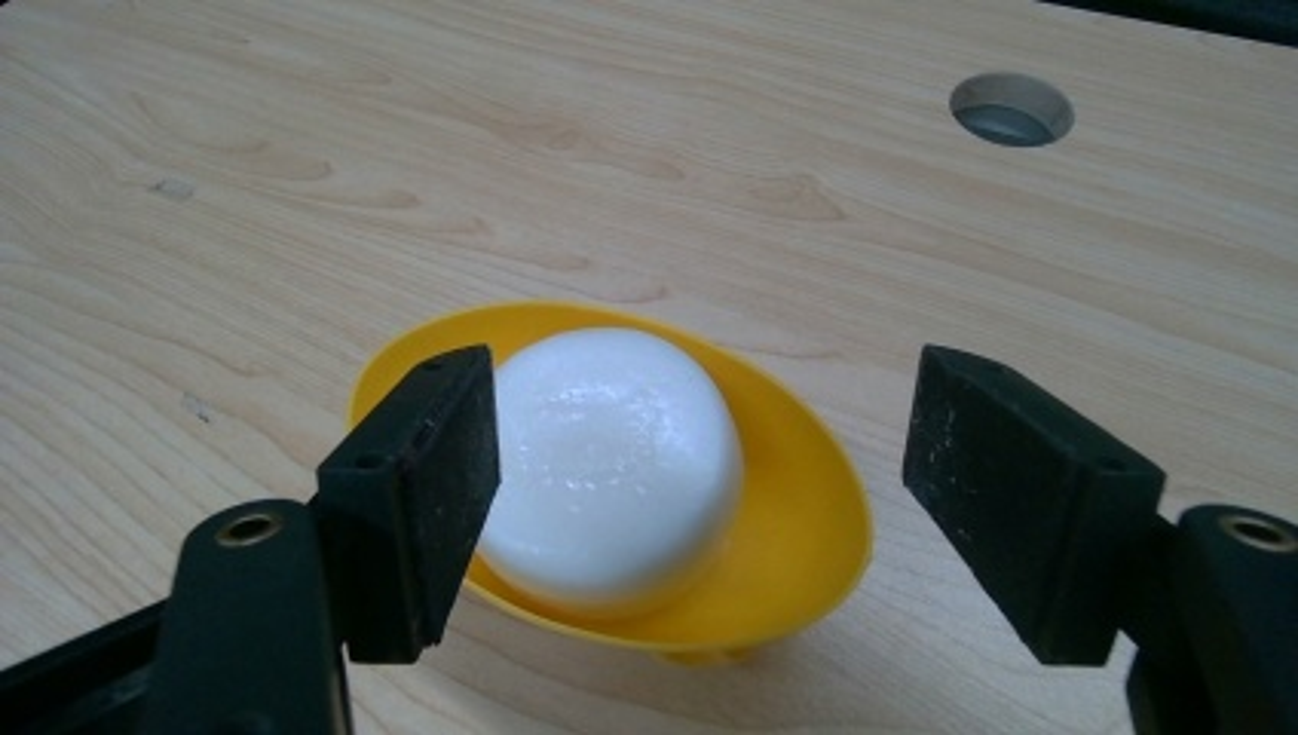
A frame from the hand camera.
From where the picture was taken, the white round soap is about 0.14 m away.
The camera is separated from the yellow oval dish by 0.15 m.
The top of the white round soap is 0.06 m above the table.
